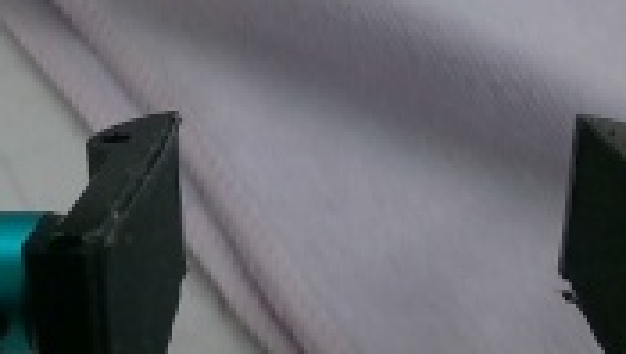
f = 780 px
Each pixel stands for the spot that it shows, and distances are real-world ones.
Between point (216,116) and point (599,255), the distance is 8.2 cm.
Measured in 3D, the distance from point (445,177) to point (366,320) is 4.5 cm.
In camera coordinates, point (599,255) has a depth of 9.4 cm.
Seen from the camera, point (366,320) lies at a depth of 11.9 cm.
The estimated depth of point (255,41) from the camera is 16.3 cm.
